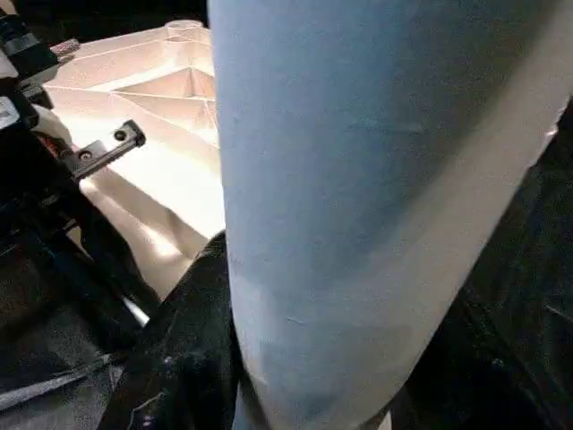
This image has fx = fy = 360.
Would you say the tube located at (x=358, y=178) lies more than 3.1 cm from where the camera is?
Answer: yes
Need depth of point (x=111, y=204) from the camera. Answer in centimeters.
Answer: 31.1 cm
Tell me how far into the scene point (x=213, y=277) sits, measured from the camera. Answer in centimeters.
Answer: 7.5 cm
I'd like to know the distance between the tube located at (x=358, y=178) and point (x=448, y=202). Answer in centimeters.
Answer: 1.3 cm
